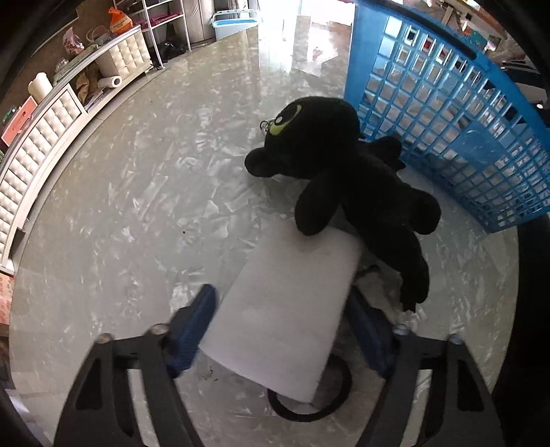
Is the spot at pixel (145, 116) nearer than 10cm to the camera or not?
nope
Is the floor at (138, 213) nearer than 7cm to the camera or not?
nope
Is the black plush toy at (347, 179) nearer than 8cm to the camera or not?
nope
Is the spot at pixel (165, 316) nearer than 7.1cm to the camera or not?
nope
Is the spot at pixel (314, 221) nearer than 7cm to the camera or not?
nope
